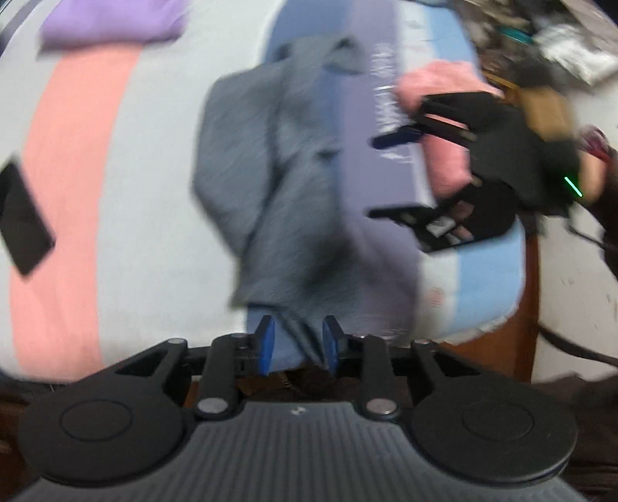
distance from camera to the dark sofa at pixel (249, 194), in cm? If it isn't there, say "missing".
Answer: missing
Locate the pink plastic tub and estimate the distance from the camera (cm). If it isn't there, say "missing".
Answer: missing
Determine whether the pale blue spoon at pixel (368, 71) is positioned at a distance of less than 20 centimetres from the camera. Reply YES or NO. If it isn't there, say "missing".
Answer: missing
Locate the bed cover and estimate the distance from the camera (cm). If it isn't there, say "missing".
Answer: (155, 193), 36.1 centimetres
